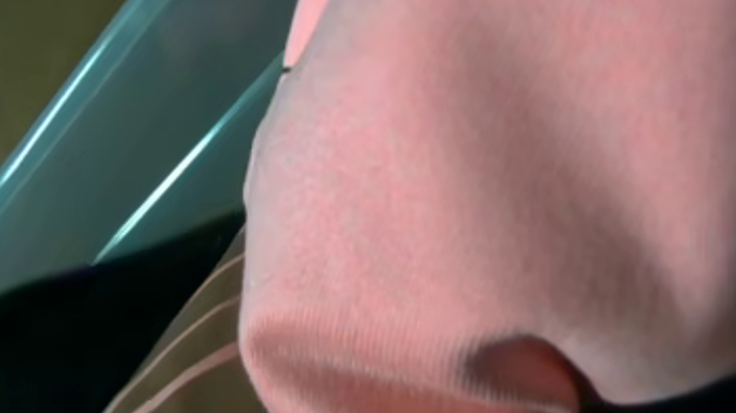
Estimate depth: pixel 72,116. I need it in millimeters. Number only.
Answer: 184
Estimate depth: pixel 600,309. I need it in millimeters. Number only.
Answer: 68
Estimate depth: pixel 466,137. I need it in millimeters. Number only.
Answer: 67
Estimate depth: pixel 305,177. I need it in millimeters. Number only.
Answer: 71
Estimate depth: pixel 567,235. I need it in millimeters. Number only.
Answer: 67
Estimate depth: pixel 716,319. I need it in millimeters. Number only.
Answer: 70
